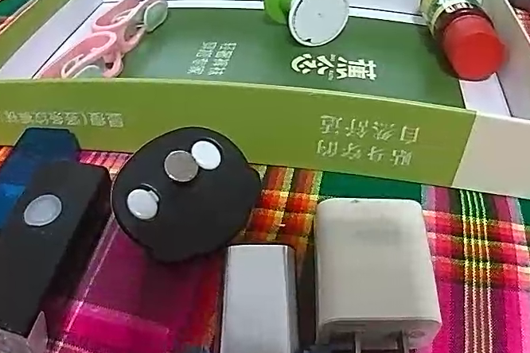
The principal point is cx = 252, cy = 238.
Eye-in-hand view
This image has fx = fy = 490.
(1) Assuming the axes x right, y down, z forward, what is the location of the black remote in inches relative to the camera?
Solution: -2.4, 0.2, 5.2
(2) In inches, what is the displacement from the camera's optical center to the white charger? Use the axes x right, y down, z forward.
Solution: 1.2, 0.3, 4.9
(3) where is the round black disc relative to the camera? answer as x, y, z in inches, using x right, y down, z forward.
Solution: -0.8, -0.5, 5.9
